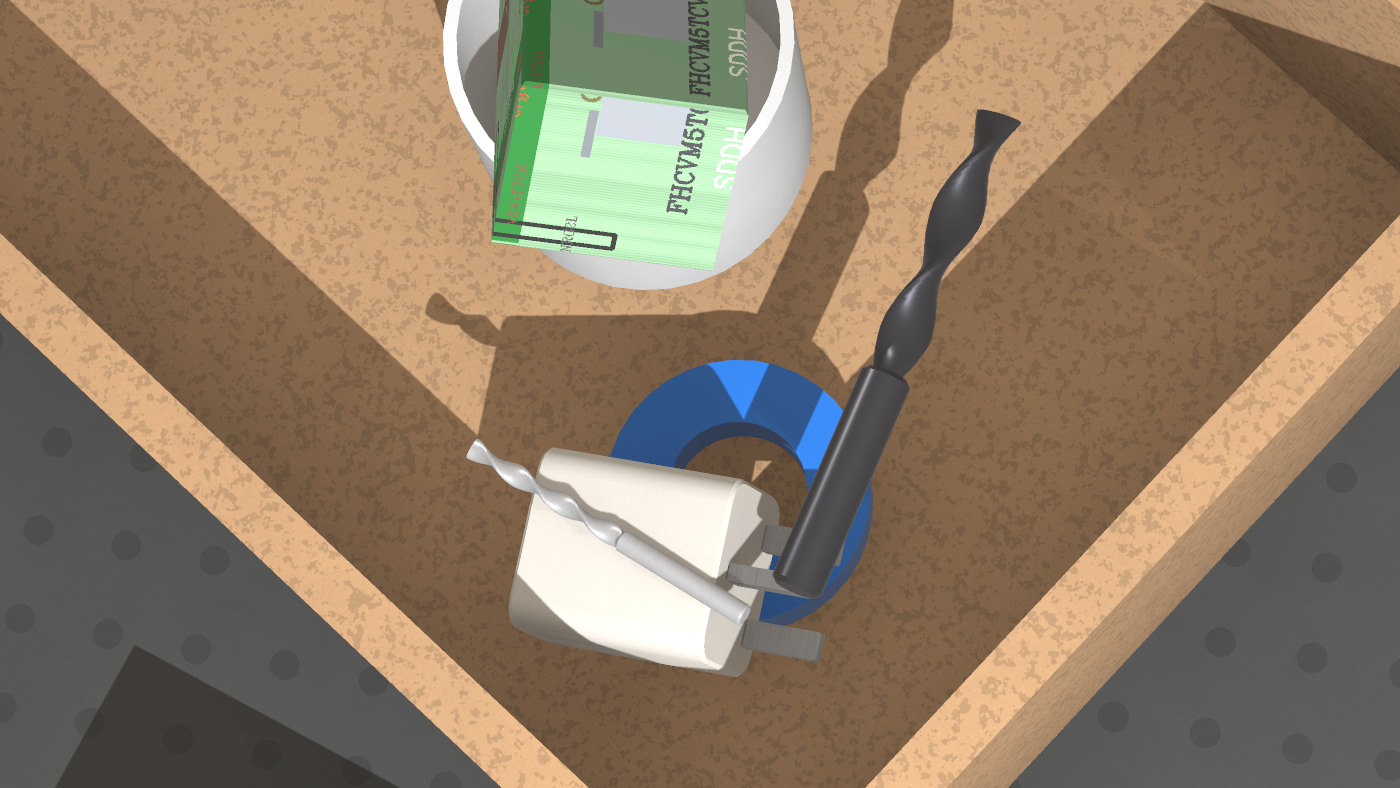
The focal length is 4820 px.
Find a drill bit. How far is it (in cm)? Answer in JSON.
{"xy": [885, 378], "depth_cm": 105.5}
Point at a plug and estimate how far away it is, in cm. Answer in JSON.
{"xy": [631, 599], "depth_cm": 106.3}
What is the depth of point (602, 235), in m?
0.958
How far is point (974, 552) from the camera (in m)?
1.118
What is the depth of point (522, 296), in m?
1.137
